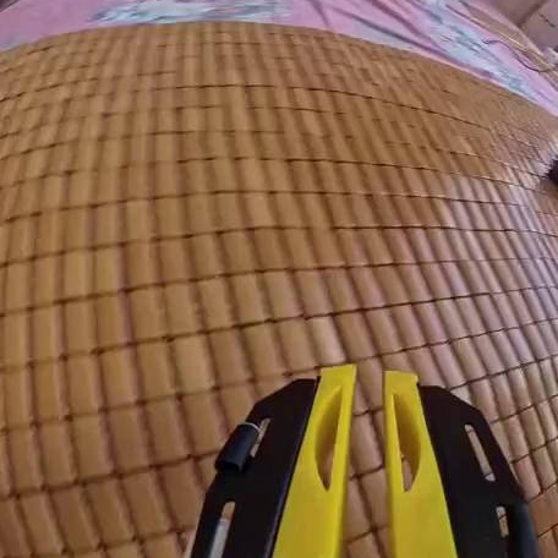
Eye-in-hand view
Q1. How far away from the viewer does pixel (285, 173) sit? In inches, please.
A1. 13.8in

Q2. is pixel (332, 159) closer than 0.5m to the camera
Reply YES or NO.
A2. YES

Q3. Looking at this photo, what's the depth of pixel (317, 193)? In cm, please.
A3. 34.2cm

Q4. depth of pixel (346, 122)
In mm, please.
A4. 415mm

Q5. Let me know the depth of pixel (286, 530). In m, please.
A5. 0.059m

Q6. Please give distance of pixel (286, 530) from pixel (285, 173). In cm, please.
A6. 33.0cm

